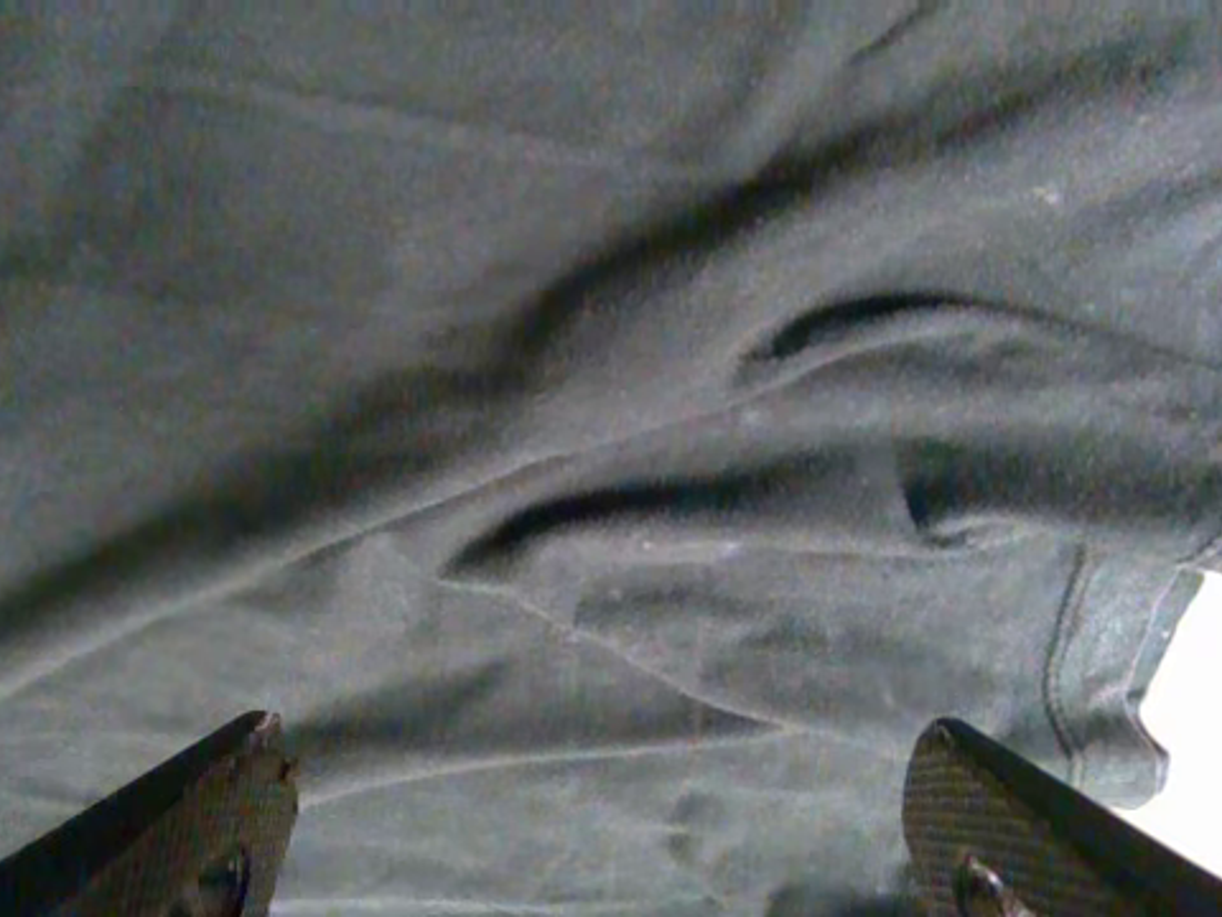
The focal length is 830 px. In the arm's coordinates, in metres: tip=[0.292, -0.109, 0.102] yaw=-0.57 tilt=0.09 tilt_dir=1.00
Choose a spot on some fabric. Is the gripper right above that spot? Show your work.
Fabric: at (619, 398)
Spot straight below the gripper: (601, 452)
Offset right in the picture ≈ 0.004 m
Offset up in the picture ≈ 0.014 m
Picture right, in the arm's axes = (cos(yaw), sin(yaw)) = (cos(-0.57), sin(-0.57)) = (0.842, -0.540)
Picture up, in the arm's axes = (-sin(yaw), cos(yaw)) = (0.540, 0.842)
Move = offset right × picture right + offset up × picture up = 0.004 × (0.842, -0.540) + 0.014 × (0.540, 0.842) = (0.011, 0.010) m
Goal = tip + move = (0.292, -0.109) + (0.011, 0.010) = (0.303, -0.099) m
Distance to move = √(0.011² + 0.010²) = 0.015 m
Lined up (within 0.02 m)? 0.015 < 0.02, so yes
